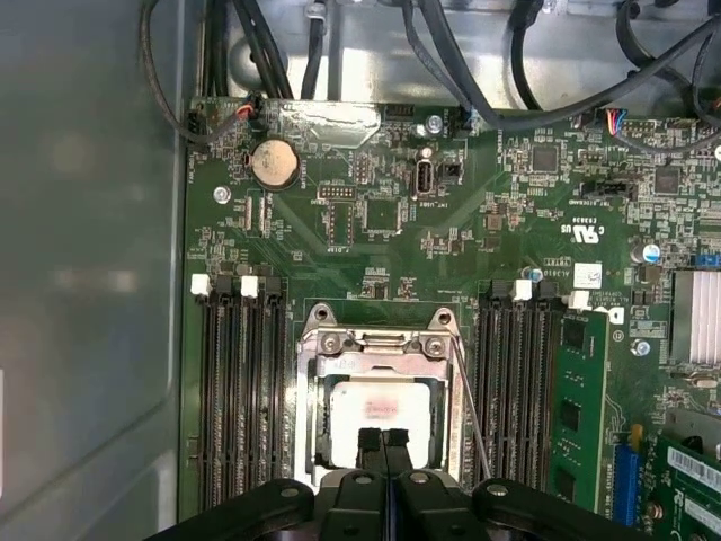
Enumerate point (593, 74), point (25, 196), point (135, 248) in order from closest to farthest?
point (25, 196) → point (135, 248) → point (593, 74)

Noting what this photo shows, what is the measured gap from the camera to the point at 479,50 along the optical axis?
0.22m

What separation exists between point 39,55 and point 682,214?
25.0 centimetres

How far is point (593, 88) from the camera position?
0.22 meters

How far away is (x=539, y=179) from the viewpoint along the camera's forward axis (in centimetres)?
20.4

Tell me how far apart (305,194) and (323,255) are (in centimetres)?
2.9

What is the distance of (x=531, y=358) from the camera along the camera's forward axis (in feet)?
0.66

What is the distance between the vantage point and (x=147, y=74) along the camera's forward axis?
0.16 meters

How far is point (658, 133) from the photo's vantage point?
0.674 ft

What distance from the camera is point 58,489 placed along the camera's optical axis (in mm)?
121

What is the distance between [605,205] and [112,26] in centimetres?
20.8

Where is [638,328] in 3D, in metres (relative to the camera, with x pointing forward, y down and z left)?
(0.206, 0.025, -0.131)

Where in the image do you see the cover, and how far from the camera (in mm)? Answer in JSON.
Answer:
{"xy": [377, 342], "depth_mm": 197}

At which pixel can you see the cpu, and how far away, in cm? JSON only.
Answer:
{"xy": [377, 408], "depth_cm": 19.6}

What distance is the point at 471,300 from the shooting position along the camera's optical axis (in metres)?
0.20

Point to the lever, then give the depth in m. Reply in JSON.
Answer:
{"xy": [473, 411], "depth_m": 0.190}

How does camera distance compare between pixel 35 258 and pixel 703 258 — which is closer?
pixel 35 258

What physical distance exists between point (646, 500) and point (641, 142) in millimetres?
160

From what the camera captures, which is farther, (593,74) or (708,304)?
(593,74)

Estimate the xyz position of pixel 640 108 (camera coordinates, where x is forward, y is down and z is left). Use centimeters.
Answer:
(21.7, -8.2, -13.9)
